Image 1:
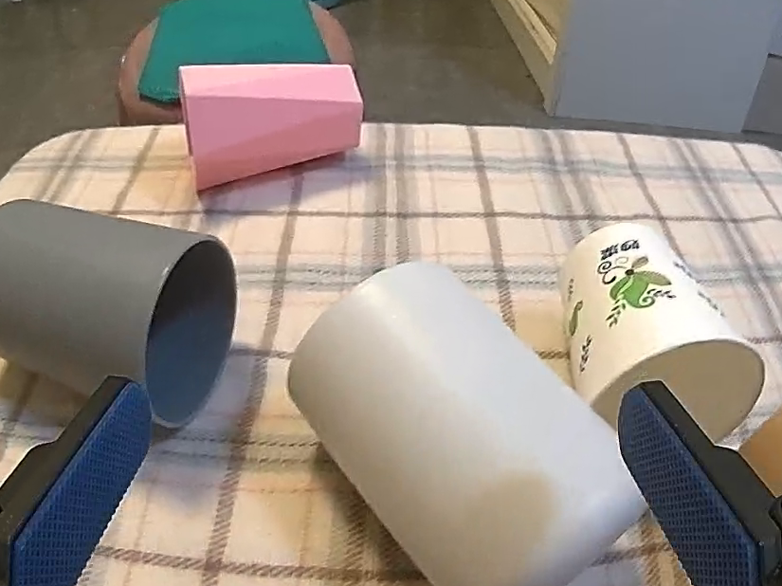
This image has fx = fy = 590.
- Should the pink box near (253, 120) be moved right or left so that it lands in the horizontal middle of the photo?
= right
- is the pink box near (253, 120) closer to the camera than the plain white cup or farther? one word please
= farther
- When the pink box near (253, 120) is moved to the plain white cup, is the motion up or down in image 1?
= down
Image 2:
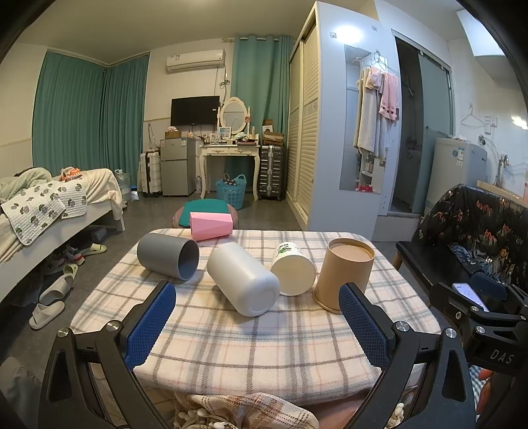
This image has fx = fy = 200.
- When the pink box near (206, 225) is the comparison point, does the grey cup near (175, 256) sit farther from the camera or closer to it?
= closer
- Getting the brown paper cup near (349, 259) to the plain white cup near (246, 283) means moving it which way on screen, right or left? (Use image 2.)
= left
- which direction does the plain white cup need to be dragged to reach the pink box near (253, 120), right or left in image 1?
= left
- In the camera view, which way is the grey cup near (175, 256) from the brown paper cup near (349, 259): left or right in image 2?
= left
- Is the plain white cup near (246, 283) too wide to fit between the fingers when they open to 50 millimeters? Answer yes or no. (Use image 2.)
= Yes.
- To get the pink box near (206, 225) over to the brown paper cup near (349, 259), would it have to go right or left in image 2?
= right
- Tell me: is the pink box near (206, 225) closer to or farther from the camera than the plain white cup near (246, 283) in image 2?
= farther
